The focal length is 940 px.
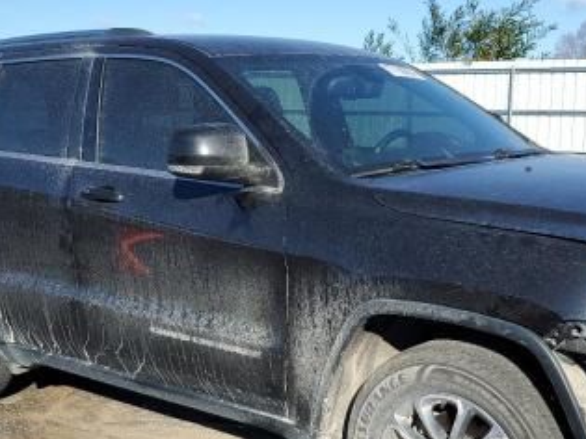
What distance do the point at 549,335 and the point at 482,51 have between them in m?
34.1

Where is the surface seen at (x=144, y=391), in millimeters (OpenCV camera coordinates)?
(-687, 795, 4313)

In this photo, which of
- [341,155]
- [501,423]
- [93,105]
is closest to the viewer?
[501,423]

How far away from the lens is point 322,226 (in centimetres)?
350

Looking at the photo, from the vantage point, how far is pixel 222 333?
3.82m

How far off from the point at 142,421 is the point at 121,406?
306mm

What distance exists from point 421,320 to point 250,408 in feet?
2.90

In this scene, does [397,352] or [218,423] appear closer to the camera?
[397,352]

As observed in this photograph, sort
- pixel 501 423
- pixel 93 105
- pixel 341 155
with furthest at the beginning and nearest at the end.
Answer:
1. pixel 93 105
2. pixel 341 155
3. pixel 501 423

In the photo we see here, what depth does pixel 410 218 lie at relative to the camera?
3.31 metres

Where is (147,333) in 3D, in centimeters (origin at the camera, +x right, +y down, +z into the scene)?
(-64, 50, 412)

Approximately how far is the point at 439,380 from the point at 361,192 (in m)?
0.75

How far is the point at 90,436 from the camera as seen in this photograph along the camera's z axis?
16.1ft

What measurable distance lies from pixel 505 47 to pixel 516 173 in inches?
1293

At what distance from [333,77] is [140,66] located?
886mm

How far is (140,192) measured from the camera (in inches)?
162

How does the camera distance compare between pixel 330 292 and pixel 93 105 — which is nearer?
pixel 330 292

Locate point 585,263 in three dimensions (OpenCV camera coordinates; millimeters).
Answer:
(908, 136, 2906)

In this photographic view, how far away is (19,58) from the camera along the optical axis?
5001mm

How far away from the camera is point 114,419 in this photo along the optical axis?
203 inches

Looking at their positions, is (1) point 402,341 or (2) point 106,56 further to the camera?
(2) point 106,56

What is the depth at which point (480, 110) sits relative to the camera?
4.93 m

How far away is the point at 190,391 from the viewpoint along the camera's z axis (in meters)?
4.06
